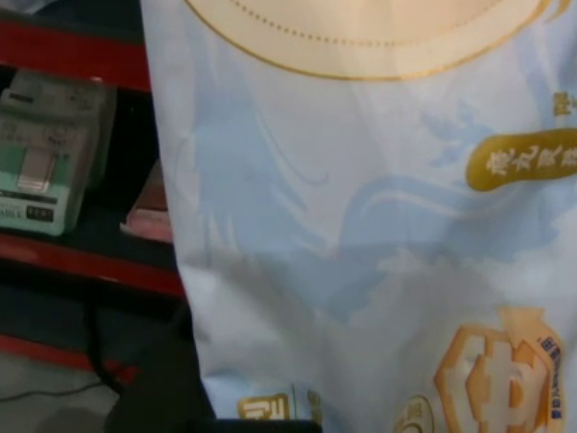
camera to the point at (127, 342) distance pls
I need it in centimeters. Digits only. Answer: 109.2
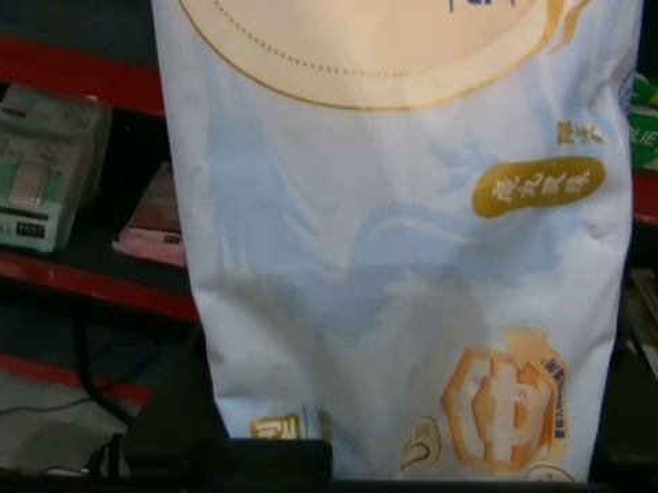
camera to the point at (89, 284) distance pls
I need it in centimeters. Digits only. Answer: 74.0
